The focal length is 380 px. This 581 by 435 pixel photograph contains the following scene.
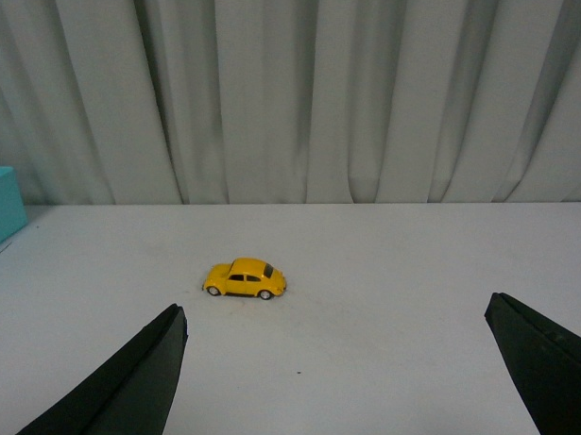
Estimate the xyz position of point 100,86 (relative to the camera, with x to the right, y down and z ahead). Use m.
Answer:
(-0.283, -0.196, 0.559)

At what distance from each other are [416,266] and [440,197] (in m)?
0.199

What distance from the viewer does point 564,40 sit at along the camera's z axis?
543mm

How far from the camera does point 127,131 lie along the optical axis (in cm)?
60.4

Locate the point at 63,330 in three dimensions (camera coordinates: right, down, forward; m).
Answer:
(-0.270, 0.135, 0.442)

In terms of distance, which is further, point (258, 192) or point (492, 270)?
point (258, 192)

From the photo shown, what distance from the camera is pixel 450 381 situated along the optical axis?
377 millimetres

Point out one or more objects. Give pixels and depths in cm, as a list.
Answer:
- yellow beetle toy [246,279]: 46.1 cm

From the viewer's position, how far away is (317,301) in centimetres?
48.2

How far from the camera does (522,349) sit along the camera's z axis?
0.086 metres

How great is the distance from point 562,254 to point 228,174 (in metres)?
0.544

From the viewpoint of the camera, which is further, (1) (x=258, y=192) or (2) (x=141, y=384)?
(1) (x=258, y=192)

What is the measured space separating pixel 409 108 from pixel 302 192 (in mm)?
225

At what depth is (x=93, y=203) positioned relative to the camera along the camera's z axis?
2.321ft

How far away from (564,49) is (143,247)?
27.59 inches

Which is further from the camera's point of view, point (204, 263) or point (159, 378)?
point (204, 263)

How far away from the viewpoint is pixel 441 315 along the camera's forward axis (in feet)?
1.506

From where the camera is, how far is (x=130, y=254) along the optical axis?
0.577 metres
